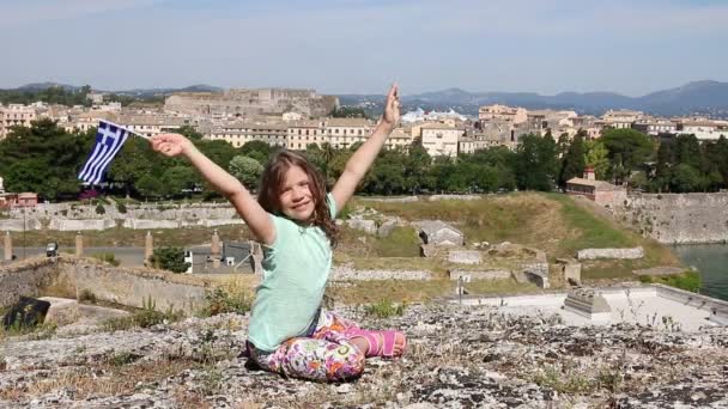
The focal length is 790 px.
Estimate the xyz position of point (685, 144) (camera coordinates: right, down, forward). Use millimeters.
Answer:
(31531, -5930, 77625)

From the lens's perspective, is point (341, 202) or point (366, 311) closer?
point (341, 202)

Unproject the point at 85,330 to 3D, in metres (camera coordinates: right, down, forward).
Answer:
(-3.09, 1.40, 8.78)

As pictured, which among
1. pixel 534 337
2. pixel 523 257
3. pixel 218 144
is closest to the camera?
pixel 534 337

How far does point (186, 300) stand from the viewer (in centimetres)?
2034

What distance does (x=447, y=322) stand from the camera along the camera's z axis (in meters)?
7.64

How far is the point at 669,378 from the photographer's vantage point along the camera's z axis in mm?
5254

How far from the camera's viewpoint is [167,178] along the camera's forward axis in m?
58.1

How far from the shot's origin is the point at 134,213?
50250 mm

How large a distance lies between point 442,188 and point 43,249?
113 ft

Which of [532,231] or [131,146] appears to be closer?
[532,231]

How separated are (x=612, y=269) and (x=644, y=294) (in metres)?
27.0

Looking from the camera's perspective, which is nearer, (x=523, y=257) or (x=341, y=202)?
(x=341, y=202)

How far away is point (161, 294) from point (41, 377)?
16.0 m

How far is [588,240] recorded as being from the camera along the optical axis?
47844 millimetres

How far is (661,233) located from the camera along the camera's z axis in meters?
68.1

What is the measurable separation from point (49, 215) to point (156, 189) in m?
9.64

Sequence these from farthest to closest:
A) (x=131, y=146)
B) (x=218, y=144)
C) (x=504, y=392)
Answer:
(x=218, y=144)
(x=131, y=146)
(x=504, y=392)

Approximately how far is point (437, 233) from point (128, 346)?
36300mm

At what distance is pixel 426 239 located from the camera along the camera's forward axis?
141 feet

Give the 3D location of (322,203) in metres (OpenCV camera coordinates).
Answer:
(-0.26, 0.00, 5.07)

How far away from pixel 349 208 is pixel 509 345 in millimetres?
42610

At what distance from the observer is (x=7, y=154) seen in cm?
5728
